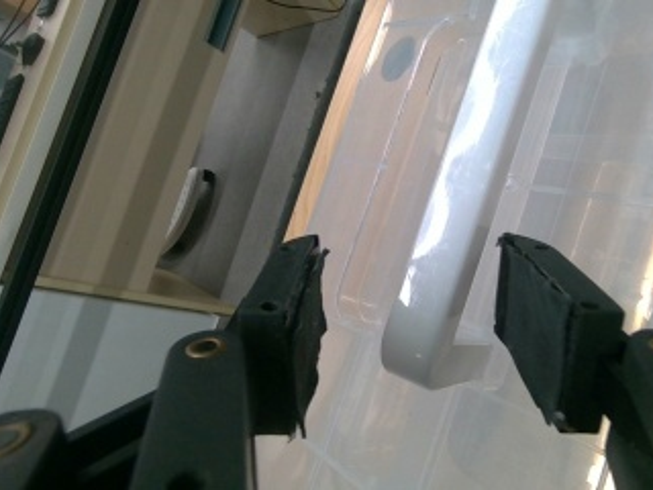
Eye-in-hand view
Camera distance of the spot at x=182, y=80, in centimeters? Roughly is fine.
136
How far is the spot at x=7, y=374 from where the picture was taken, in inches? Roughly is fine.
47
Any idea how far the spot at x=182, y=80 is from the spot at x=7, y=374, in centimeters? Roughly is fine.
92
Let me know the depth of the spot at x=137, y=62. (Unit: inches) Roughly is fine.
50
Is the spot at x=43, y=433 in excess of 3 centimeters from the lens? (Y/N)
Y
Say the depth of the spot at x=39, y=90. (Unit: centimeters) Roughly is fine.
115
